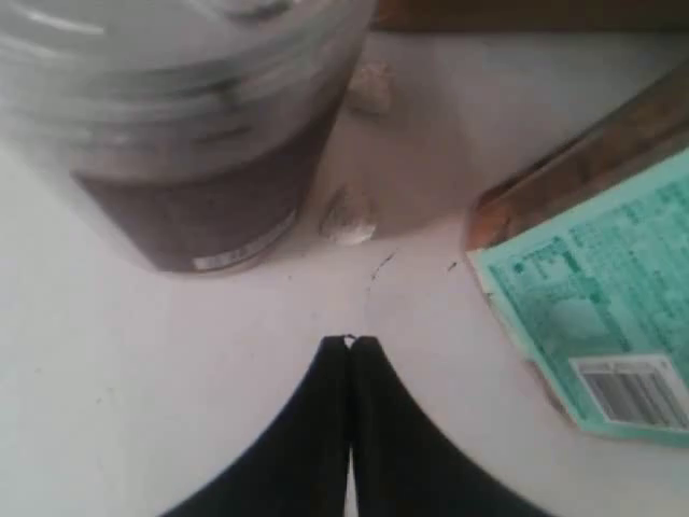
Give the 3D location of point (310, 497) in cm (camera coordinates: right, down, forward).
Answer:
(-0.4, 3.1, 6.2)

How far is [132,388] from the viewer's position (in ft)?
0.495

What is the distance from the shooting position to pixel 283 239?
16.9cm

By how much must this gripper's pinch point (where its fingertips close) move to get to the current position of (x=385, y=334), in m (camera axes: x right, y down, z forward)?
(0.012, 0.000, 0.049)

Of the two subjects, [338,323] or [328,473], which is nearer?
[328,473]

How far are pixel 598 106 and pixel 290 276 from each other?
0.453ft

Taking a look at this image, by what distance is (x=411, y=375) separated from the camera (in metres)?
0.166

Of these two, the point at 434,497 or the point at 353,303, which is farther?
the point at 353,303

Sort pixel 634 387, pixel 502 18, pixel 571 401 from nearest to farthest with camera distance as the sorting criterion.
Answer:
pixel 634 387 < pixel 571 401 < pixel 502 18

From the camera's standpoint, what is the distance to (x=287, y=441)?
77mm

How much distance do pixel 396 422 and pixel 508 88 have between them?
0.157 m

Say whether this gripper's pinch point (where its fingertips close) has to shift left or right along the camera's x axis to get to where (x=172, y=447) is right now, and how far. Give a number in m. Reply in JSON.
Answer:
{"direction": "left", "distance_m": 0.049}

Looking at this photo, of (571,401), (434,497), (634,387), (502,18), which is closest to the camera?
(434,497)

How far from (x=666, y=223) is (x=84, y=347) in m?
0.147

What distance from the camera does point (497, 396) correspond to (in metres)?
0.169

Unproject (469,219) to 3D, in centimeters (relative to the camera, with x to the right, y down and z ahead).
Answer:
(4.4, -0.5, 18.5)

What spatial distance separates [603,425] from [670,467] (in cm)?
4.6

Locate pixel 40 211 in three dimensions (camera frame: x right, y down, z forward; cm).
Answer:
(-9.1, -0.7, 16.0)

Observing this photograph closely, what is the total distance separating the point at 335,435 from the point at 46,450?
105 millimetres

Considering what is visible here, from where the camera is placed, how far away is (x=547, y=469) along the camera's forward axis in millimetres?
165

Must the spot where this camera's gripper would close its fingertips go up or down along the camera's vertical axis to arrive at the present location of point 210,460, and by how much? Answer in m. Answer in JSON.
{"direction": "down", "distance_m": 0.031}

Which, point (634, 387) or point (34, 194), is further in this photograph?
point (34, 194)

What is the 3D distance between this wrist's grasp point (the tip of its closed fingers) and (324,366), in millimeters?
21

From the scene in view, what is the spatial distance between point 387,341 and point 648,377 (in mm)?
72

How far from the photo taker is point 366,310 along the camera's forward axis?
16.9cm

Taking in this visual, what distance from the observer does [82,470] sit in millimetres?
143

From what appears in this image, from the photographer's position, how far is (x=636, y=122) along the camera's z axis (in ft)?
0.373
